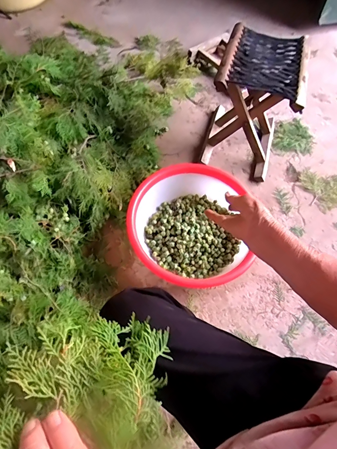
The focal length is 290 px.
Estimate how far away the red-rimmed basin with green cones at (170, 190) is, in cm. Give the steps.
Endpoints: (134, 252), (252, 252)
Physical size ≈ 33.8 cm
Size in pixels = 252 − 134 = 118 px
Depth = focal length × physical size / size in pixels = 290 × 33.8 / 118 = 83.1 cm
